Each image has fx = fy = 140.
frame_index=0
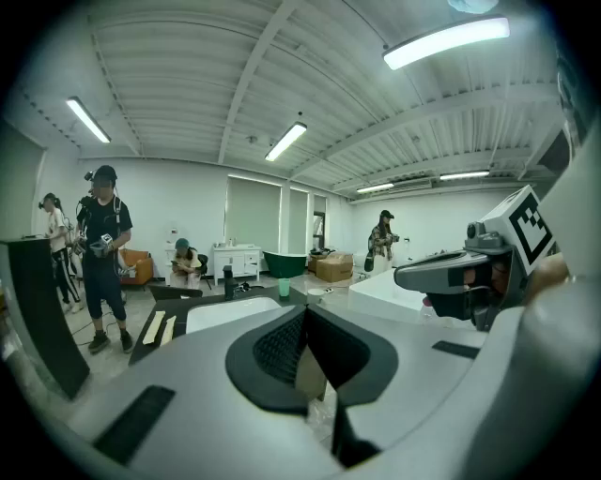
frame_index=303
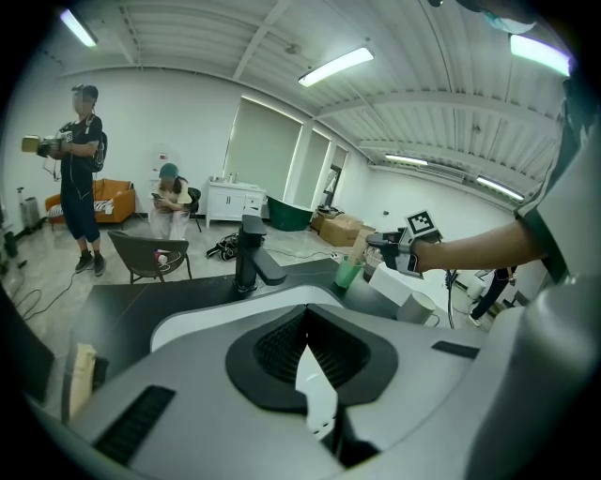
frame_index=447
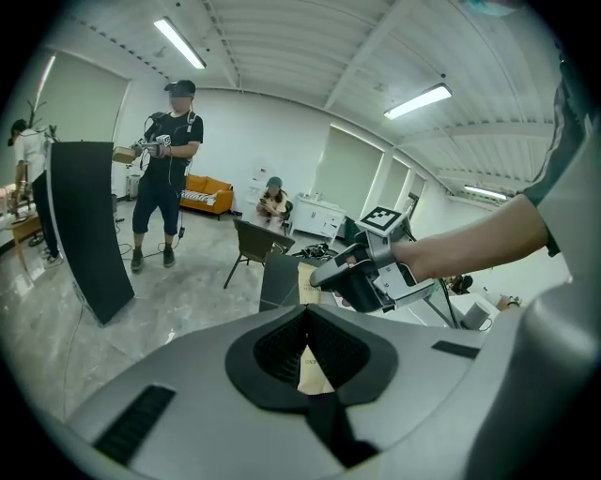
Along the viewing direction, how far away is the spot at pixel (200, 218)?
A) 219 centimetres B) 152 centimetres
A) 219 centimetres
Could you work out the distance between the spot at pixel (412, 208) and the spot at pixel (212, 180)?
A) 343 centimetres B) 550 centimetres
B) 550 centimetres
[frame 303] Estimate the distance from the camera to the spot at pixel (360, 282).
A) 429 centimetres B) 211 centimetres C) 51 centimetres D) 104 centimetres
C) 51 centimetres
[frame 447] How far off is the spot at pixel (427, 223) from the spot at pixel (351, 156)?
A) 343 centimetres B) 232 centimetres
A) 343 centimetres
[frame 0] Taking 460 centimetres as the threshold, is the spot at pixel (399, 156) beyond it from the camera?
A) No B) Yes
A) No
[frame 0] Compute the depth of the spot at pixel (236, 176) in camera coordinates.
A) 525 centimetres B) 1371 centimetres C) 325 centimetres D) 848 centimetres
C) 325 centimetres
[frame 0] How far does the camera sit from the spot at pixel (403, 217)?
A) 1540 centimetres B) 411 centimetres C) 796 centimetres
B) 411 centimetres
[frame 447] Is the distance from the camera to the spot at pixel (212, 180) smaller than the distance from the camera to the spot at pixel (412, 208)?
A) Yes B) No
A) Yes
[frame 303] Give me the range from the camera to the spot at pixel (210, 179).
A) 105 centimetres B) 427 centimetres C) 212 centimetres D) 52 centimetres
C) 212 centimetres
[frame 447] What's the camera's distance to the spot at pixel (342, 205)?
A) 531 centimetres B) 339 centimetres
B) 339 centimetres
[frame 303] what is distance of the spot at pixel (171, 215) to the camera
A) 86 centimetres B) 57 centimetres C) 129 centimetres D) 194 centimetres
C) 129 centimetres
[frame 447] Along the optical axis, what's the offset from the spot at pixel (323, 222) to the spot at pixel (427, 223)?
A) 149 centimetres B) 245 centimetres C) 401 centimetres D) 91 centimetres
D) 91 centimetres
